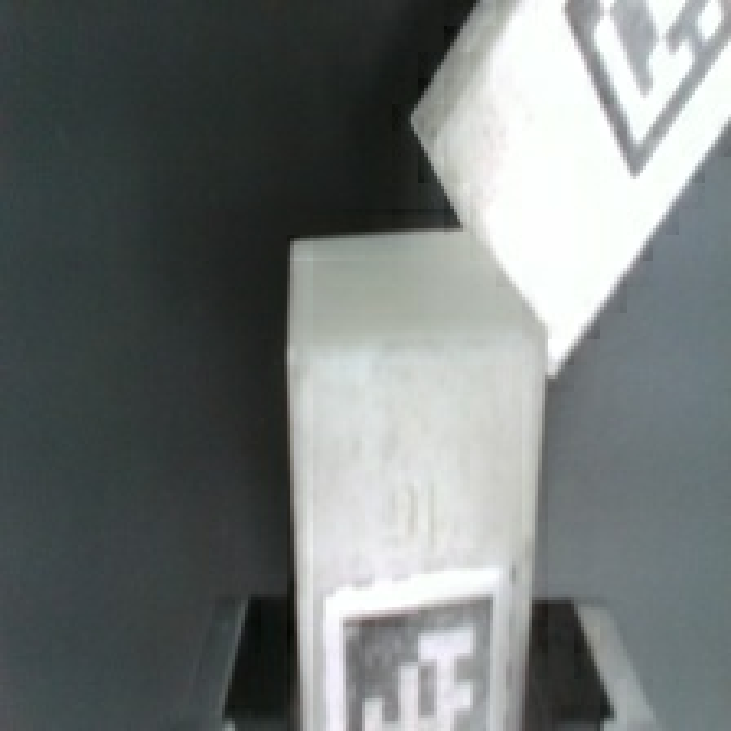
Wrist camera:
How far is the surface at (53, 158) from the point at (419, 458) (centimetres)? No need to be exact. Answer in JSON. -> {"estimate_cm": 9}
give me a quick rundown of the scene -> A white block-shaped piece sits between two dark gripper pads at the bottom of the view. Another white piece with a printed pattern is at the upper right, angled and partly out of frame. The background is a plain dark grey surface.
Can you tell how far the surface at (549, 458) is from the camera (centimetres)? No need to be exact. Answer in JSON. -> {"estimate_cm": 13}
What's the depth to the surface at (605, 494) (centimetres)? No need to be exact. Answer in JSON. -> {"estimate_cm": 13}
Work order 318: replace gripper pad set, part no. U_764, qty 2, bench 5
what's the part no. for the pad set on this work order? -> U_764
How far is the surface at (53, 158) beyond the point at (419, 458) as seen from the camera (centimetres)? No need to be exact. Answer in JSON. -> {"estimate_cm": 4}
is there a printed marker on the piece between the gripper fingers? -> Yes, it has a black-and-white square-patterned marker on it.
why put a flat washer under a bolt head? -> It spreads the clamping load over a wider area and protects the surface underneath.
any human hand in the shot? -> No, there's no hand in view.
